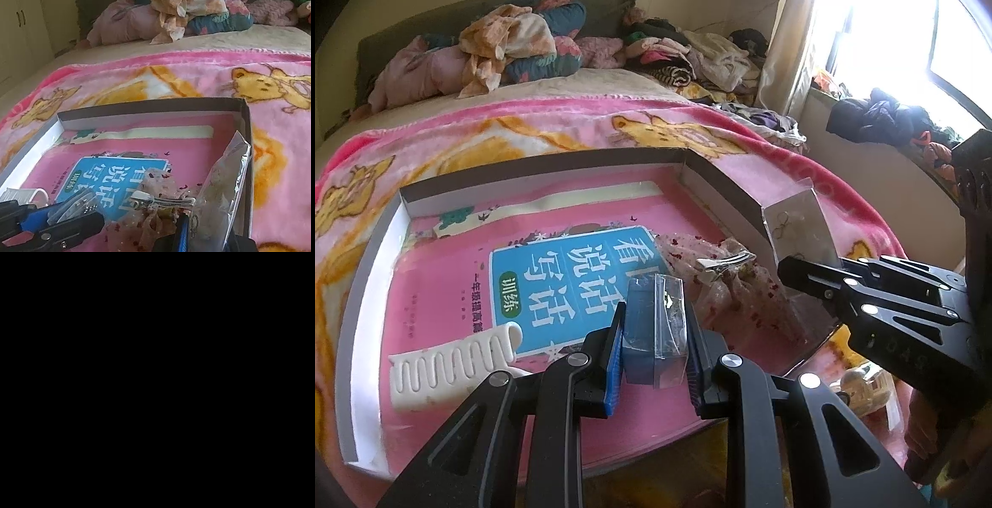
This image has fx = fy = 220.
The distance from the camera to the point at 102,151 comes out to 0.273 m.
Straight-line distance, the point at 106,181 to the point at 54,173: 0.098 m.
The distance from the camera to the point at 79,123 comes out to 0.348 m.
Seen from the camera, the point at 54,173 lies at a depth of 0.266 m.
